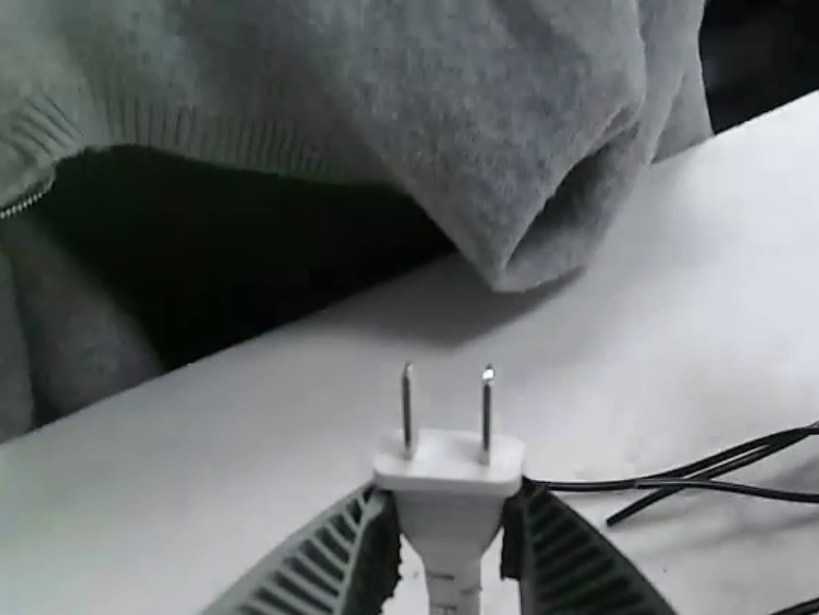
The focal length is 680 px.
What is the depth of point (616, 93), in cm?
31.4
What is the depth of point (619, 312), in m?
0.340
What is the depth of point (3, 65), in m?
0.296
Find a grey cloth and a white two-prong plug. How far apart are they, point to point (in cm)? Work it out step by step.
Grey cloth: at (516, 114), depth ≈ 31.6 cm
White two-prong plug: at (451, 480), depth ≈ 12.0 cm
Gap across the image ≈ 13.7 cm
Depth gap = 31.6 - 12.0 = 19.6 cm
Total distance = √(gap across the image² + depth gap²) = √(13.7² + 19.6²) = 23.9 cm
